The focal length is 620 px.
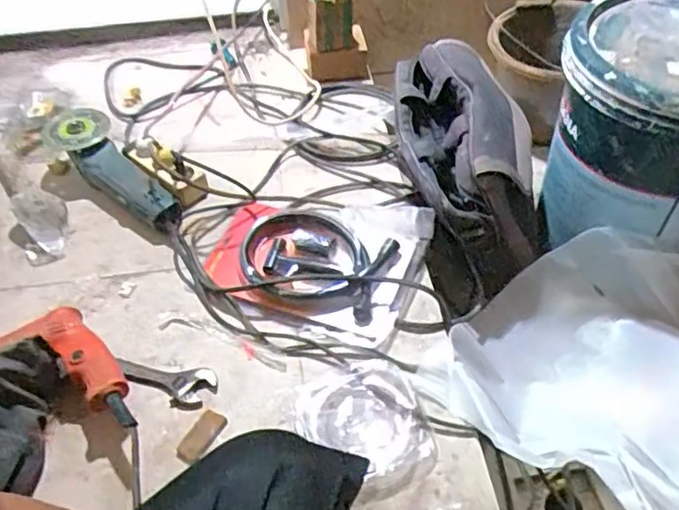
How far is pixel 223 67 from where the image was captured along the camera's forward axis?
1.221 metres

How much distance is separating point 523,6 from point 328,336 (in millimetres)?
814

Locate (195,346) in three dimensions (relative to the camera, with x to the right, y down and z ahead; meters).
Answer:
(-0.191, 0.121, 0.817)

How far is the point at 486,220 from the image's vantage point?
2.805 feet

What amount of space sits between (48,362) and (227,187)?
358 mm

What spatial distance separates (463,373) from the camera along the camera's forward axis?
2.541 ft

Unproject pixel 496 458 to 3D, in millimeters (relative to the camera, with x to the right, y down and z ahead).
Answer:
(213, 275, 835)

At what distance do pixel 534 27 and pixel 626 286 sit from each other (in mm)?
609

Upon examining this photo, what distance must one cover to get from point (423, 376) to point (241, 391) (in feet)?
0.733

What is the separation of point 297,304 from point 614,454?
1.371 feet

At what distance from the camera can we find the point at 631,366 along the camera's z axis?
2.759ft

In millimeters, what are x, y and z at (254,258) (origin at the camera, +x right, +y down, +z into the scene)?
(-120, 6, 869)

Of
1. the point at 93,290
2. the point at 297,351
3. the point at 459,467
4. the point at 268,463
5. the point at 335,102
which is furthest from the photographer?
the point at 335,102

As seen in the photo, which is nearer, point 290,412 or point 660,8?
point 290,412

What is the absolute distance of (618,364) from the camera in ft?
2.795

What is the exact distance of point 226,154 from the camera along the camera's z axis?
1.088m

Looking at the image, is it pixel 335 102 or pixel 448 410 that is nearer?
pixel 448 410

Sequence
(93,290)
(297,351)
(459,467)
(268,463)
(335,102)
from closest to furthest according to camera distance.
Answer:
(268,463), (459,467), (297,351), (93,290), (335,102)

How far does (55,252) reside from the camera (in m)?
0.934

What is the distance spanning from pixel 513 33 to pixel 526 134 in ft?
1.287

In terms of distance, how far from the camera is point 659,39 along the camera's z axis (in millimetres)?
808

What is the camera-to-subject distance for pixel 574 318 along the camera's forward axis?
92.2 cm

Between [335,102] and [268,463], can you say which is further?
[335,102]
